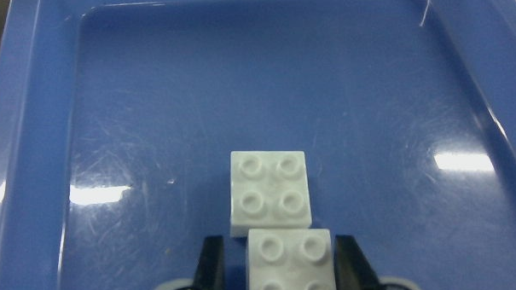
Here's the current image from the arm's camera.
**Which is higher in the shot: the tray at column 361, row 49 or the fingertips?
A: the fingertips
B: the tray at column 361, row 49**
B

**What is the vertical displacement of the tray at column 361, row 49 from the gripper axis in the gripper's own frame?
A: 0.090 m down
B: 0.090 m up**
B

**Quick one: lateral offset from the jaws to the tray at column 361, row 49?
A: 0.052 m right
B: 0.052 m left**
A

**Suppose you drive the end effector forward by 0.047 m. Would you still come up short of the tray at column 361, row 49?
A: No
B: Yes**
B

